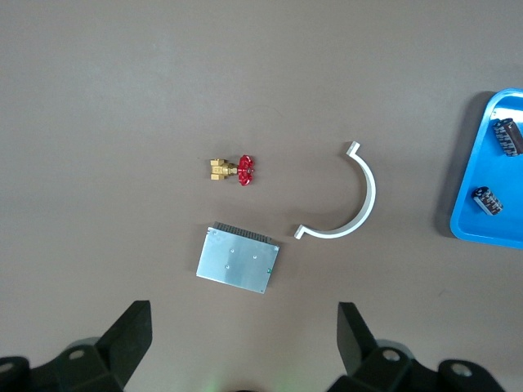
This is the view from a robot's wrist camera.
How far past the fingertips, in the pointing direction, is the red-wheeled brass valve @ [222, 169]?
0.385 m

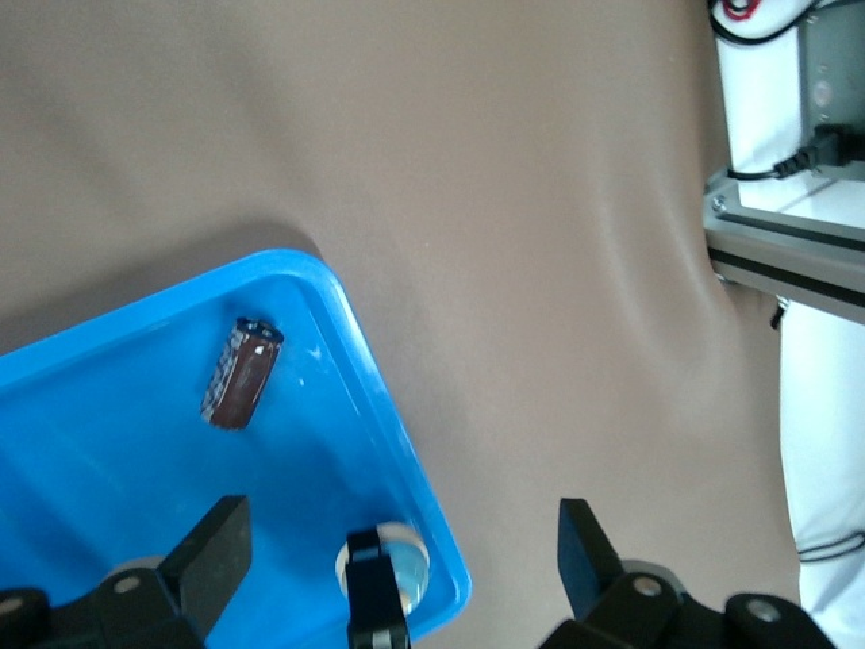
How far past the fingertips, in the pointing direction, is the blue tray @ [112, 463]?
0.148 m

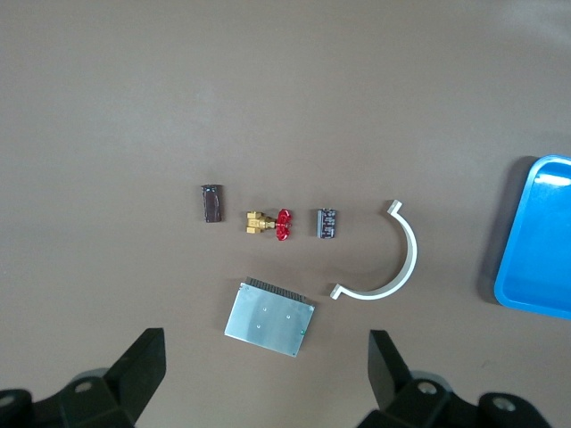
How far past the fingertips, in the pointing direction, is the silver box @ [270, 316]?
0.406 m

